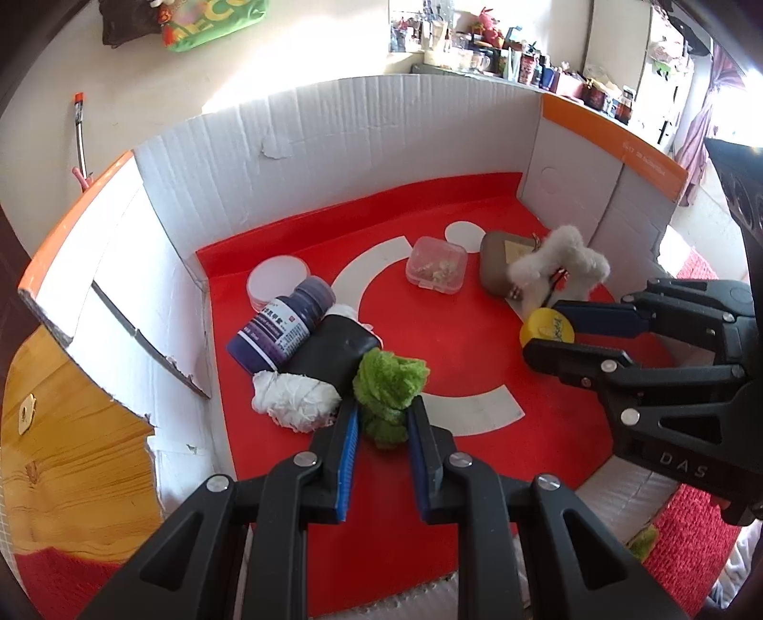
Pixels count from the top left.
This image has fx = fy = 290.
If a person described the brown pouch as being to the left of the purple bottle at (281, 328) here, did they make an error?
yes

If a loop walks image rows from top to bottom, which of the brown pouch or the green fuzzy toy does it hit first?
the brown pouch

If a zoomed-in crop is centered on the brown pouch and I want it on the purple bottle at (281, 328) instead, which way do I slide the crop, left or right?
left

